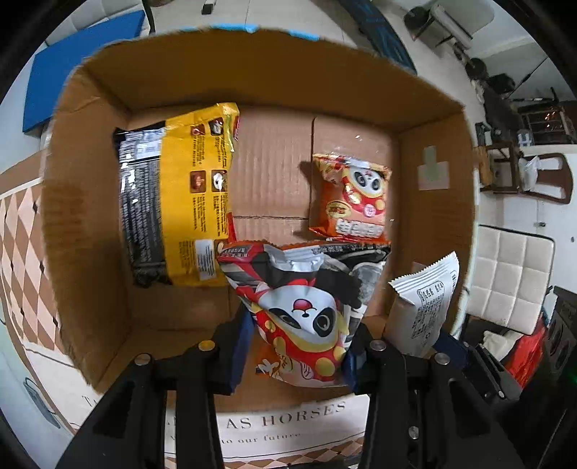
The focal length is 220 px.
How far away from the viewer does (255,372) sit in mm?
162

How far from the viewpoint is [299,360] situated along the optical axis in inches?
3.29

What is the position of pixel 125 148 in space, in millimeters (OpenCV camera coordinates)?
(-137, -80, 134)

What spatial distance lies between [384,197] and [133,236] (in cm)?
22.5

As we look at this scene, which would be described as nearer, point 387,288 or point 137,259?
point 137,259

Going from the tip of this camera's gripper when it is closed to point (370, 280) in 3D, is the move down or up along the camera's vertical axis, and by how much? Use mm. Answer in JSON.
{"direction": "up", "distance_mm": 22}

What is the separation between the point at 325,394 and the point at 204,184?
0.614ft

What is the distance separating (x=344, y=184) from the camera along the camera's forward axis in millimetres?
183

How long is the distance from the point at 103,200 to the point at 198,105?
0.128m

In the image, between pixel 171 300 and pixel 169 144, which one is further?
pixel 171 300

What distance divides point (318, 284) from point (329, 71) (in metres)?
0.157

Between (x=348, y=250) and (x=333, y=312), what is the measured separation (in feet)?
0.075

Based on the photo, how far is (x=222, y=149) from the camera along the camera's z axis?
6.45 inches

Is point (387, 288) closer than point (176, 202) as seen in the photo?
No

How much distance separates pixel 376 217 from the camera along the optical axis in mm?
194

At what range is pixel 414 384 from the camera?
0.205 ft

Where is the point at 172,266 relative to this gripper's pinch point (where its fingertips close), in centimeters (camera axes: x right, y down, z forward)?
(-9.7, -1.6, 3.6)

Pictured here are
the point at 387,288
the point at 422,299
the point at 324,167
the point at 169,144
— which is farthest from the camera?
the point at 387,288

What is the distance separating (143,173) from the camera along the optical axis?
14.2 centimetres

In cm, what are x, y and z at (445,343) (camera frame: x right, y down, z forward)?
(13.0, 8.3, 13.7)

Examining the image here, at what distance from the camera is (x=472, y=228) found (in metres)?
0.153

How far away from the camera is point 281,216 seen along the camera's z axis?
219 millimetres

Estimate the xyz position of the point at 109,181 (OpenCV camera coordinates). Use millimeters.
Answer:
(-167, -58, 149)

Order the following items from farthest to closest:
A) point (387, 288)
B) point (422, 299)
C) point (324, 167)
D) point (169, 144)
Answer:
1. point (387, 288)
2. point (324, 167)
3. point (169, 144)
4. point (422, 299)

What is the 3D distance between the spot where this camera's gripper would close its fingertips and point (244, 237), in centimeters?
10.2

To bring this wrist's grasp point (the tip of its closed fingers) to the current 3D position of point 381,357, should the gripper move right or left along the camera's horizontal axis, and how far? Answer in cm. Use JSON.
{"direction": "right", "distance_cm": 3.5}

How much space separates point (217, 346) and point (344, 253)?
5.9 centimetres
